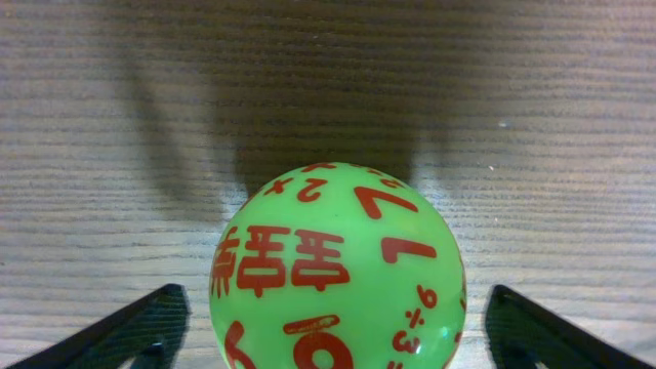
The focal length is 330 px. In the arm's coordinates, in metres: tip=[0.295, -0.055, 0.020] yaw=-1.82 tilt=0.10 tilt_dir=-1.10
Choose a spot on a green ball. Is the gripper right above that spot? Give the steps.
Green ball: pixel (338, 267)
Going straight down, the gripper lands at: (321, 240)
Gap right in the image ≈ 0.000 m
Gap up in the image ≈ 0.029 m (measured in the arm's xy plane; from this camera angle, the point appears below the landing spot)
Image right, in the arm's axes = (cos(yaw), sin(yaw)) = (cos(-1.82), sin(-1.82)) = (-0.247, -0.969)
Image up, in the arm's axes = (-sin(yaw), cos(yaw)) = (0.969, -0.247)
Move = gap right × image right + gap up × image up = 0.000 × (-0.247, -0.969) + 0.029 × (0.969, -0.247) = (0.028, -0.007) m
Target = tip + move = (0.295, -0.055) + (0.028, -0.007) = (0.323, -0.062) m
Distance to move = √(0.028² + (-0.007)²) = 0.029 m
Lined up (within 0.02 m)? 0.029 ≥ 0.02, so no
